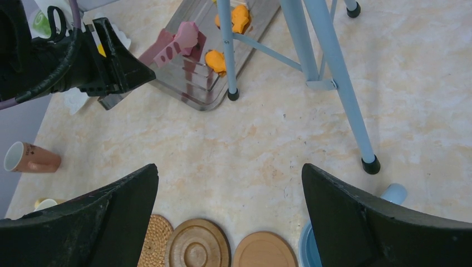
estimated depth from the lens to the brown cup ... 0.530 metres
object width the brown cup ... 0.062 metres
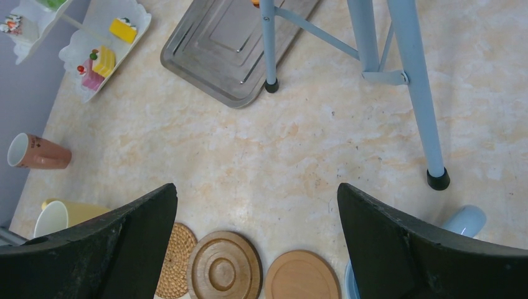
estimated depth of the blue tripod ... 0.179 metres
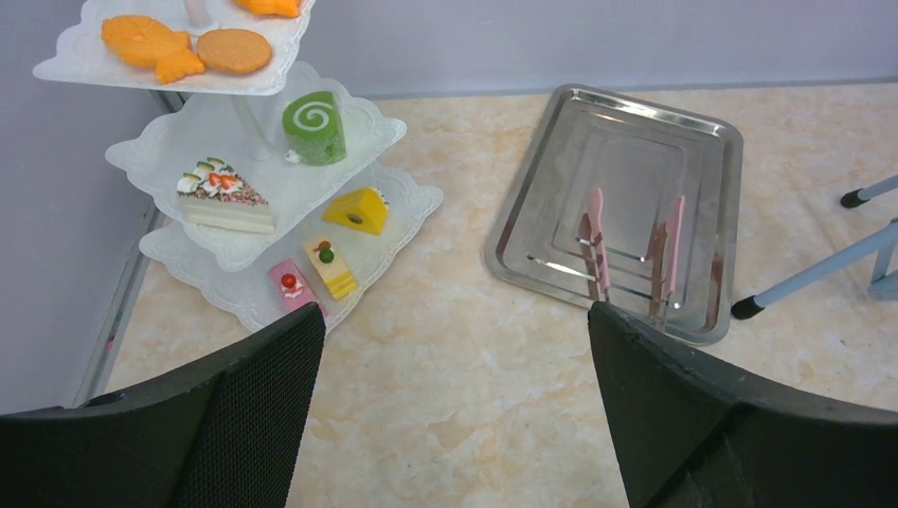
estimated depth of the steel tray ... 0.610 metres
